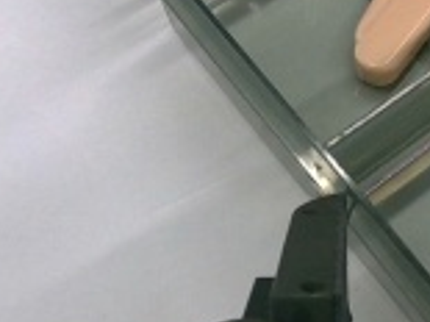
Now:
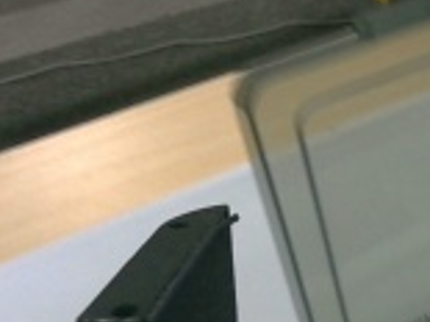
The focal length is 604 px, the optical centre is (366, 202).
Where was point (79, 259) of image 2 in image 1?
out of view
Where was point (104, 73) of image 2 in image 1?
out of view
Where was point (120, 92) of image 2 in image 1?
out of view
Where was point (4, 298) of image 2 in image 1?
out of view
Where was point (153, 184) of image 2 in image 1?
out of view
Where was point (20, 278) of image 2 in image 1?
out of view
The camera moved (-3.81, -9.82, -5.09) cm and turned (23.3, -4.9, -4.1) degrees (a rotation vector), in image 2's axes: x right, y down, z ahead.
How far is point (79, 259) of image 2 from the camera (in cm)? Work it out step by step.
In image 1: out of view, so can't triangulate
Depth ≈ 27.7 cm
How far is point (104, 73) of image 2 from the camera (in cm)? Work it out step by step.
In image 1: out of view, so can't triangulate
Depth ≈ 132.7 cm
